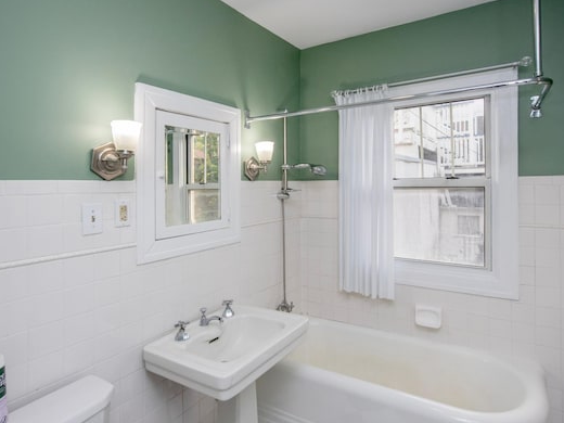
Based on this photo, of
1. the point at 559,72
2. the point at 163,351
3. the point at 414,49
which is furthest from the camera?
the point at 414,49

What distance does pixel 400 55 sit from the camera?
2399 millimetres

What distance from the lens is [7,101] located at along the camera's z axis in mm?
1197

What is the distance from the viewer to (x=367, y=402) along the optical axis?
174 centimetres

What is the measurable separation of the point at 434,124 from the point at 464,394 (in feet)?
5.55

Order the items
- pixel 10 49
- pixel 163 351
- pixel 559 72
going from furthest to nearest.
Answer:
pixel 559 72
pixel 163 351
pixel 10 49

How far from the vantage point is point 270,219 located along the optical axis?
252cm

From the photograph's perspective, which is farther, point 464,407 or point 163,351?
point 464,407

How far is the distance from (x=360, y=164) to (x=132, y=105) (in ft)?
5.02

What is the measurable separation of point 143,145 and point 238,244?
0.87m

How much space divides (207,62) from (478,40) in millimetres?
1664

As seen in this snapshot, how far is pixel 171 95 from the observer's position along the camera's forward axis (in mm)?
1761

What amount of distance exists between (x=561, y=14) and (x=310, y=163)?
175 centimetres

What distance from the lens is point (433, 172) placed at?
2.39m

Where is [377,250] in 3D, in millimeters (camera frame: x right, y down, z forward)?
(661, 262, 2437)

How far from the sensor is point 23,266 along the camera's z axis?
1.25 meters

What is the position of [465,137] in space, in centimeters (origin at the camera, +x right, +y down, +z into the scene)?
(119, -48, 226)

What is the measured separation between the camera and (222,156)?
6.96 feet

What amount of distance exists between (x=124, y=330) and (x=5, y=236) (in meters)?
0.63

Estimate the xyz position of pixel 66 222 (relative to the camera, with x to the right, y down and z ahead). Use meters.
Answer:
(-0.83, 0.04, 1.37)

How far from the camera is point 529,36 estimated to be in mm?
2004

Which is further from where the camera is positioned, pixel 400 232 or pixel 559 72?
pixel 400 232

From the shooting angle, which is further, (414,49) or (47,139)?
(414,49)
